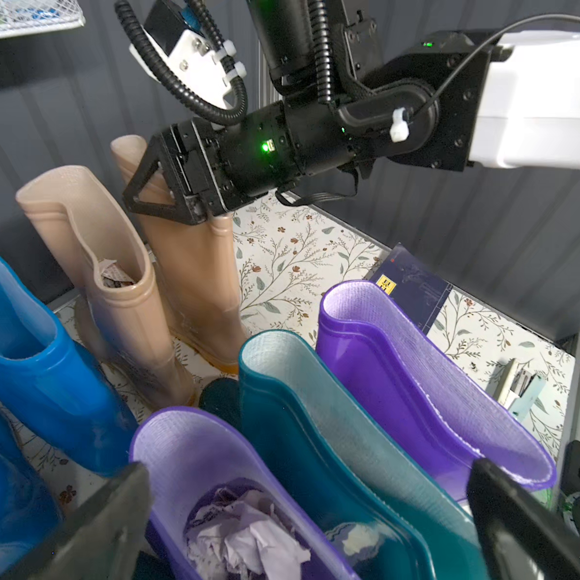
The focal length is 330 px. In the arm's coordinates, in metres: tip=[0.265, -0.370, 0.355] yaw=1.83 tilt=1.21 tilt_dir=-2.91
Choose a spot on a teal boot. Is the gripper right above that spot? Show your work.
Teal boot: at (320, 403)
Where the gripper would land: (291, 524)
Gap right in the picture ~ 0.015 m
Gap up in the picture ~ 0.052 m
Picture right, in the arm's axes = (cos(yaw), sin(yaw)) = (cos(1.83), sin(1.83)) = (-0.256, 0.967)
Picture up, in the arm's axes = (-sin(yaw), cos(yaw)) = (-0.967, -0.256)
Move = gap right * picture right + gap up * picture up = 0.015 * (-0.256, 0.967) + 0.052 * (-0.967, -0.256) = (-0.054, 0.001) m
Target = tip + move = (0.265, -0.370) + (-0.054, 0.001) = (0.211, -0.369) m
Distance to move = sqrt((-0.054)**2 + 0.001**2) = 0.054 m
Lined up (within 0.02 m)? 0.054 >= 0.02, so no
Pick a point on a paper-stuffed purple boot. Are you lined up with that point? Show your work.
Paper-stuffed purple boot: at (184, 454)
Where the gripper would land: (291, 524)
Gap right in the picture ~ -0.063 m
Gap up in the picture ~ 0.036 m
Picture right, in the arm's axes = (cos(yaw), sin(yaw)) = (cos(1.83), sin(1.83)) = (-0.256, 0.967)
Picture up, in the arm's axes = (-sin(yaw), cos(yaw)) = (-0.967, -0.256)
Move = gap right * picture right + gap up * picture up = -0.063 * (-0.256, 0.967) + 0.036 * (-0.967, -0.256) = (-0.019, -0.070) m
Target = tip + move = (0.265, -0.370) + (-0.019, -0.070) = (0.246, -0.440) m
Distance to move = sqrt((-0.019)**2 + (-0.070)**2) = 0.073 m
Lined up (within 0.02 m)? 0.073 >= 0.02, so no
